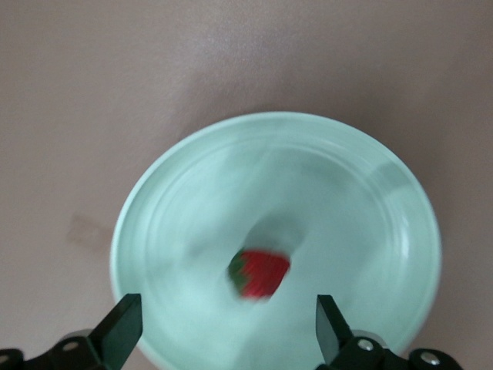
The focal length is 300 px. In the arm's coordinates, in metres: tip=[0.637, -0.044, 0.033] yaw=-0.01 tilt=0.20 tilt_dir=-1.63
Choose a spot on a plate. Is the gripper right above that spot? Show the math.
Plate: at (298, 184)
Where the gripper would land: (231, 285)
Offset right in the image ≈ 0.041 m
Offset up in the image ≈ 0.054 m
Image right, in the arm's axes = (cos(yaw), sin(yaw)) = (cos(-0.01), sin(-0.01)) = (1.000, -0.010)
Image up, in the arm's axes = (-sin(yaw), cos(yaw)) = (0.010, 1.000)
Move = offset right × image right + offset up × image up = 0.041 × (1.000, -0.010) + 0.054 × (0.010, 1.000) = (0.042, 0.054) m
Target = tip + move = (0.637, -0.044) + (0.042, 0.054) = (0.679, 0.010) m
Length of the move = √(0.042² + 0.054²) = 0.068 m
Lined up (within 0.02 m)? 0.068 ≥ 0.02, so no
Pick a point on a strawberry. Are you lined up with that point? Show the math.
Strawberry: at (257, 271)
Where the gripper would land: (231, 285)
Offset right in the image ≈ 0.015 m
Offset up in the image ≈ 0.009 m
Image right, in the arm's axes = (cos(yaw), sin(yaw)) = (cos(-0.01), sin(-0.01)) = (1.000, -0.010)
Image up, in the arm's axes = (-sin(yaw), cos(yaw)) = (0.010, 1.000)
Move = offset right × image right + offset up × image up = 0.015 × (1.000, -0.010) + 0.009 × (0.010, 1.000) = (0.015, 0.009) m
Target = tip + move = (0.637, -0.044) + (0.015, 0.009) = (0.652, -0.035) m
Length of the move = √(0.015² + 0.009²) = 0.017 m
Lined up (within 0.02 m)? 0.017 < 0.02, so yes
